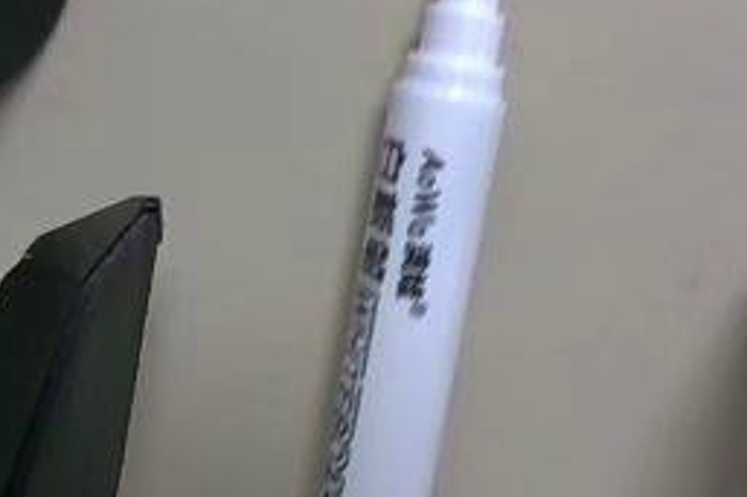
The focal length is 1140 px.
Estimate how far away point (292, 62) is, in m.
0.144
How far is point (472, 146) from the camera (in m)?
0.137
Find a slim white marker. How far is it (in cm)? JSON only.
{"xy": [390, 370], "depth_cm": 14.2}
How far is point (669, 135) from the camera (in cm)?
13.5
